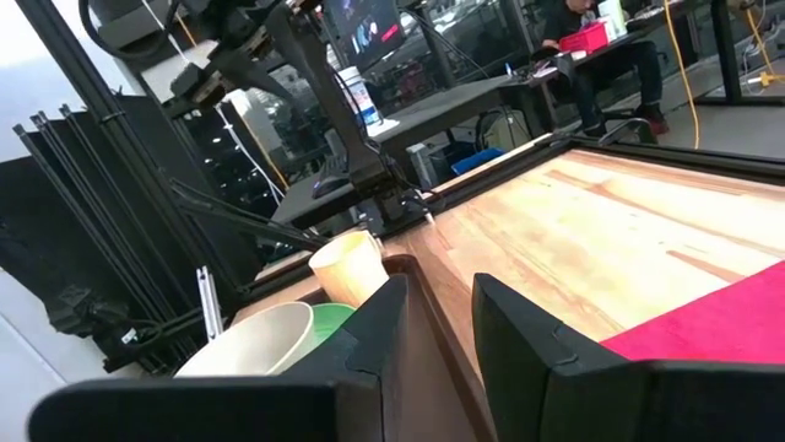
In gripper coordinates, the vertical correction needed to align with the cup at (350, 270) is 0.18 m down.
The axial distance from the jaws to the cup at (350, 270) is 0.36 m.
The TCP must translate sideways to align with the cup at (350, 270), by 0.08 m left.
